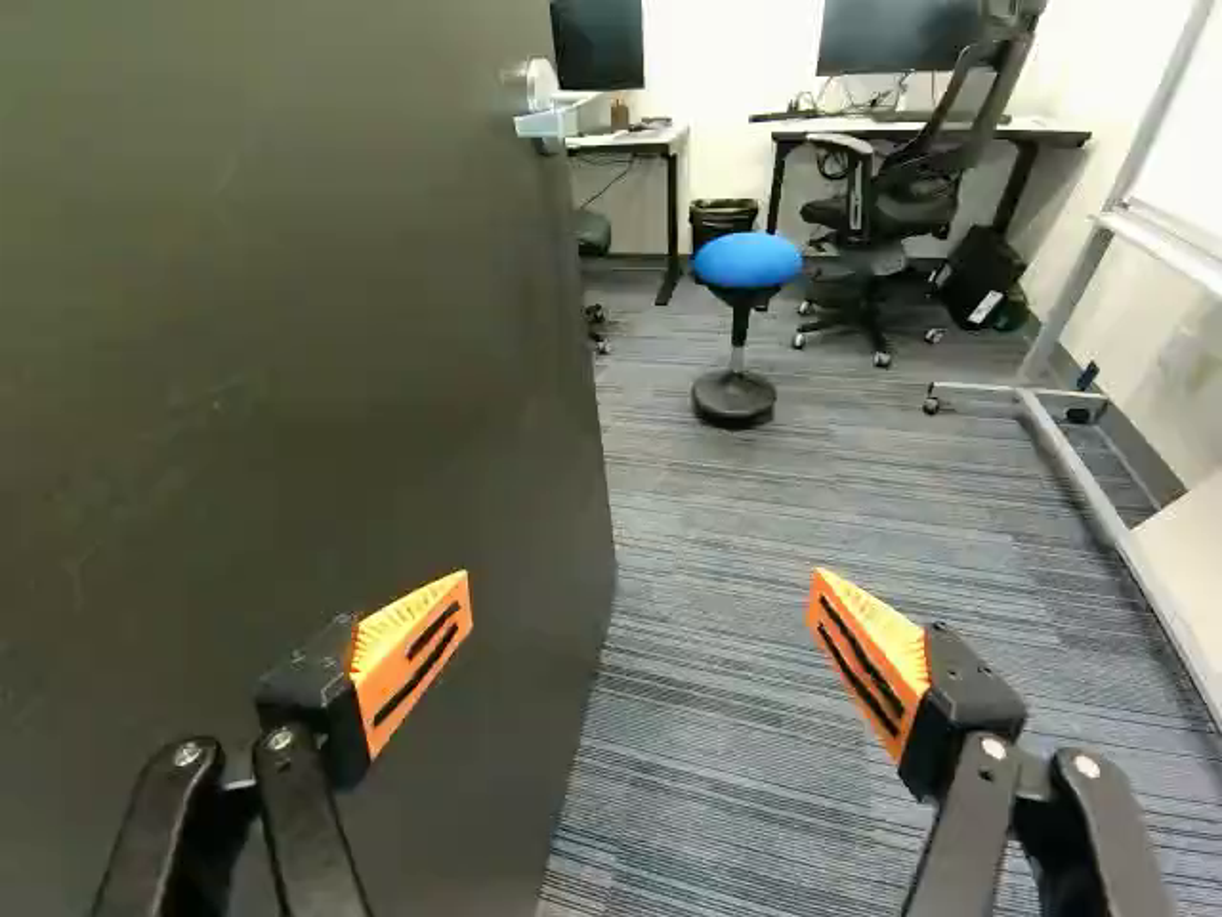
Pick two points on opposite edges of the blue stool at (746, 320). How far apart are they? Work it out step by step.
Real span ≈ 60.3 cm
Edge pixels: (745, 425), (747, 234)
Span in the image = √((747 - 745)² + (425 - 234)²) = 191 px
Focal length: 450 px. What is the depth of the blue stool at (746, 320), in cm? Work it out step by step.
Depth = focal length × real span / span in the image = 450 × 60.3 / 191 = 142.1 cm
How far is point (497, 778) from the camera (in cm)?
53.9
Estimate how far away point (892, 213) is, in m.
1.640
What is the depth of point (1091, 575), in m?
1.128
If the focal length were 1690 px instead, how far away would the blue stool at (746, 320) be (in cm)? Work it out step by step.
Depth = focal length × real span / span in the image = 1690 × 60.3 / 191 = 533.5 cm
